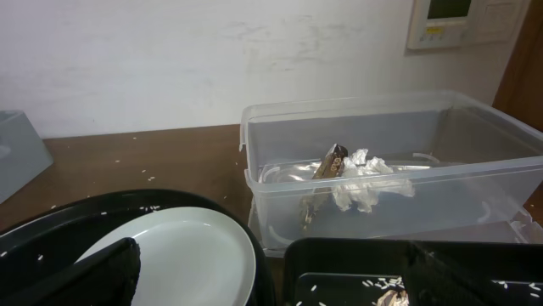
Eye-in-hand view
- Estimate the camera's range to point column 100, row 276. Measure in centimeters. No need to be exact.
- It's about 7 cm away.
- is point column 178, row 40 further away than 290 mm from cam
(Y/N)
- Y
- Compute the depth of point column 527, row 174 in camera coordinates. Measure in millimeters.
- It's roughly 280 mm from the lens.
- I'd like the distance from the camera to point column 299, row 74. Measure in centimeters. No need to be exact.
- Maybe 59 cm.
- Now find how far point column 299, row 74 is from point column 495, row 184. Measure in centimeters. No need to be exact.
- ~40 cm
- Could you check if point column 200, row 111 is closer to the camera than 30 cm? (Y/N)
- N
